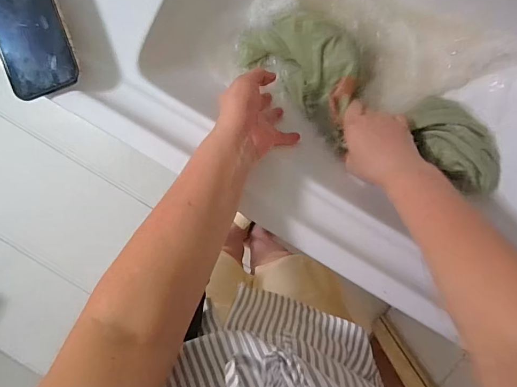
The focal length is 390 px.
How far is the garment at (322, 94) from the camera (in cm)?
50.3
